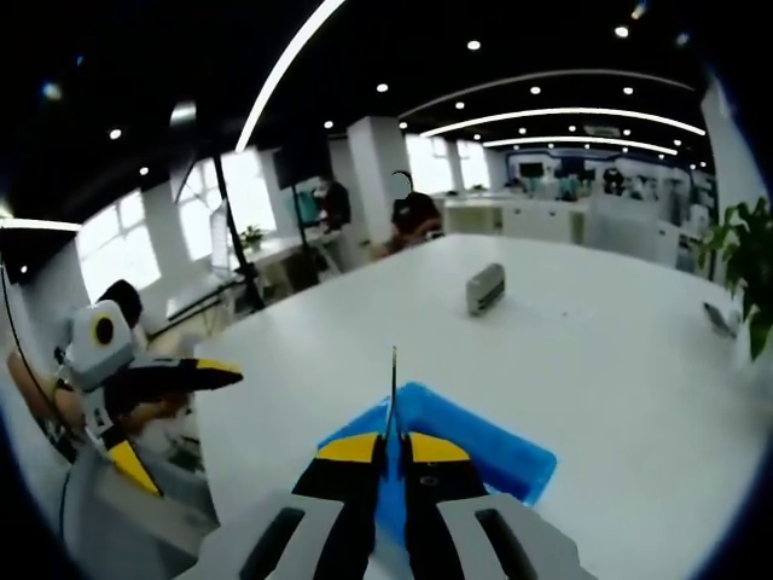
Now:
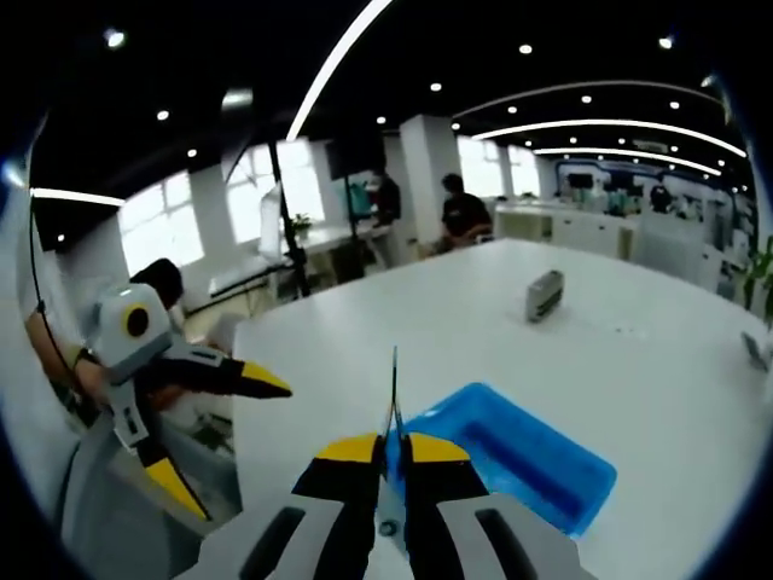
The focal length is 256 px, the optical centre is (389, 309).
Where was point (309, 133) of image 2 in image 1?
[258, 142]
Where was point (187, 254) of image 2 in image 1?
[145, 276]
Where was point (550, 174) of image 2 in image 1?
[499, 166]
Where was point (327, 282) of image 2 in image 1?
[282, 292]
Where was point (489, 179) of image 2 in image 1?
[439, 175]
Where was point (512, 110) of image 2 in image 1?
[460, 106]
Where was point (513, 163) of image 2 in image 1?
[462, 157]
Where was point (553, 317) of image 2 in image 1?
[496, 308]
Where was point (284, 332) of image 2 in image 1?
[239, 349]
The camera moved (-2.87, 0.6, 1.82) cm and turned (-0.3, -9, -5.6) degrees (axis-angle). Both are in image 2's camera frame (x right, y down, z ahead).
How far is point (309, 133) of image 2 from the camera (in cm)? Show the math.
Same point in image 1: (258, 142)
Lens distortion: too large to triangulate
Depth by eye ≈ 330.8 cm
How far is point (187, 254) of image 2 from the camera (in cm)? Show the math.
Same point in image 1: (145, 276)
Lens distortion: too large to triangulate
Depth by eye ≈ 299.1 cm
